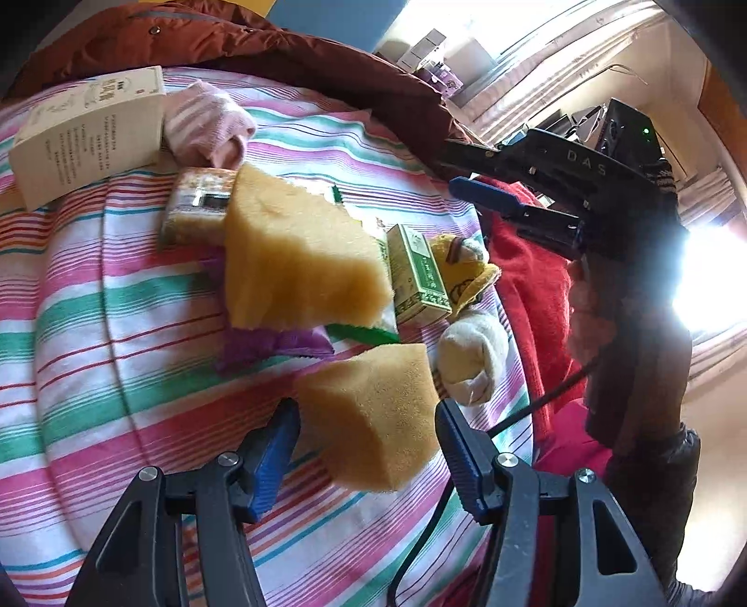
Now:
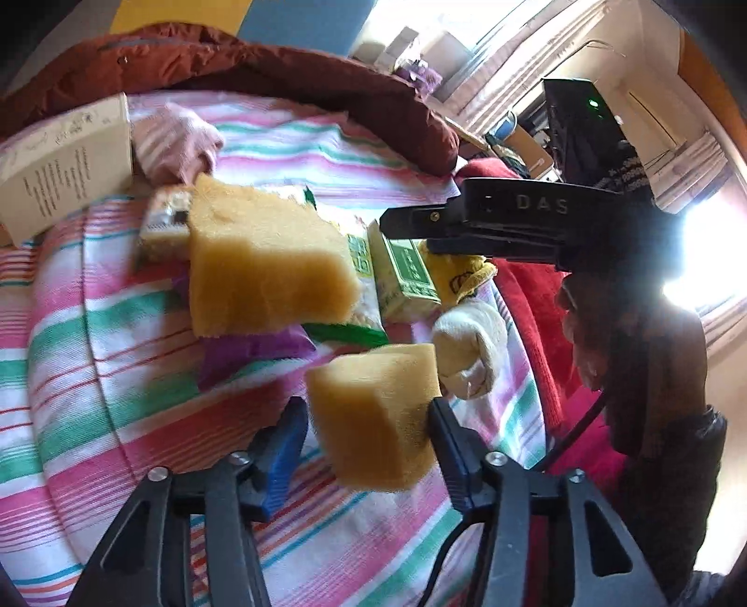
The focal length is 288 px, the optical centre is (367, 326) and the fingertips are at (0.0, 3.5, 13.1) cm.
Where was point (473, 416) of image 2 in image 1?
[471, 422]
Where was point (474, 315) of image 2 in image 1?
[481, 327]
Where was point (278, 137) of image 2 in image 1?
[304, 128]
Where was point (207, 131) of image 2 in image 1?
[241, 116]
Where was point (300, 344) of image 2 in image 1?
[319, 342]
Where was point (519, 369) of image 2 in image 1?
[515, 380]
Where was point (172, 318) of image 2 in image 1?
[196, 303]
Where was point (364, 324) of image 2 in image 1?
[380, 327]
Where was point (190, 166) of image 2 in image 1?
[221, 149]
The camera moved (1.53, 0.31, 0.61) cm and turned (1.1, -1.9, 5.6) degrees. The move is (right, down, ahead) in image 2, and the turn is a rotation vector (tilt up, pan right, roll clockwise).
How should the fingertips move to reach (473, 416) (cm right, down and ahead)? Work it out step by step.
In image 1: (471, 422)
Lens distortion: too large to triangulate
Depth by eye ≈ 18.6 cm
Right of the camera ≈ 7.5 cm
Down from the camera ≈ 6.3 cm
From the fingertips = (right, down, depth) - fingertips = (7.5, 6.3, 18.6) - (0.0, 3.5, 13.1) = (7.5, 2.8, 5.5) cm
If I closed now, would that point be between the fingertips? no
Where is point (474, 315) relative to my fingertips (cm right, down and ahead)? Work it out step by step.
In image 1: (481, 327)
Lens distortion: too large to triangulate
Depth by eye ≈ 18.0 cm
Right of the camera ≈ 7.1 cm
Down from the camera ≈ -0.7 cm
From the fingertips = (right, down, depth) - fingertips = (7.1, -0.7, 18.0) - (0.0, 3.5, 13.1) = (7.1, -4.2, 4.9) cm
If I closed now, would that point be between the fingertips? no
